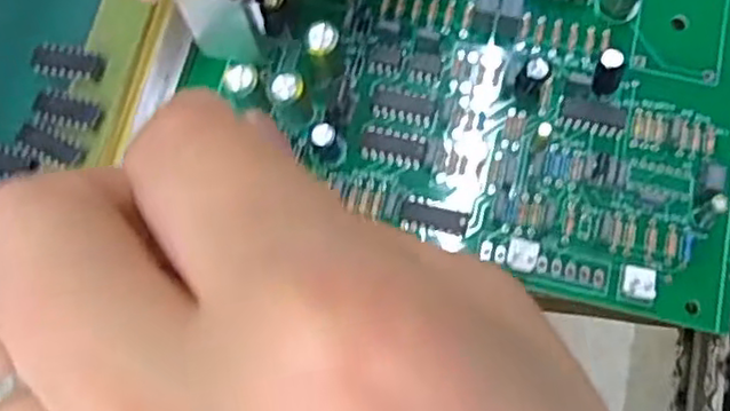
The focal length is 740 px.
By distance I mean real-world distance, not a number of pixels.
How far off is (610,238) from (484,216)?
35 millimetres

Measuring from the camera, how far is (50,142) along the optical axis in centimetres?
20.0

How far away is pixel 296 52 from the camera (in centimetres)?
22.3

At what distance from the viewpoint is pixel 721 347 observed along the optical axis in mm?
198

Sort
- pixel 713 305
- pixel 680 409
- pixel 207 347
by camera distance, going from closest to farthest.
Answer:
pixel 207 347
pixel 713 305
pixel 680 409

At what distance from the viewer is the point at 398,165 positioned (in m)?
0.213

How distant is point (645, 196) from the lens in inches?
8.09

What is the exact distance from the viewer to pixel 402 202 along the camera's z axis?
0.685 feet

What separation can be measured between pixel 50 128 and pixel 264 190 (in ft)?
0.431

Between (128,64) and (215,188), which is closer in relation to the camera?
(215,188)

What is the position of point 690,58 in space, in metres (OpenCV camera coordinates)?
(0.097, -0.044, 0.214)

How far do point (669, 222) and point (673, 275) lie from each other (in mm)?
15

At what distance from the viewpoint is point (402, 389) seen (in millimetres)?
77

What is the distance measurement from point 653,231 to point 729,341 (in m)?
0.034

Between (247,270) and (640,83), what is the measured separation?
0.544 feet

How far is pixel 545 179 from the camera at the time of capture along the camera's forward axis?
0.209 metres

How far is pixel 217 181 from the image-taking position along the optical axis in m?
0.094

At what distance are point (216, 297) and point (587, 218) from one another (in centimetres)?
14.5

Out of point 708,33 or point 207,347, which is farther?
point 708,33

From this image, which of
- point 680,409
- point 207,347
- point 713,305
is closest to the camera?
point 207,347

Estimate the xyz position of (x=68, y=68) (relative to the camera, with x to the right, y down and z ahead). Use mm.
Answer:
(-81, -38, 206)

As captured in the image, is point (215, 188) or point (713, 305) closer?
point (215, 188)

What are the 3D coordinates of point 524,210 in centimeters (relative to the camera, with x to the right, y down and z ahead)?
(4.5, 0.1, 20.6)
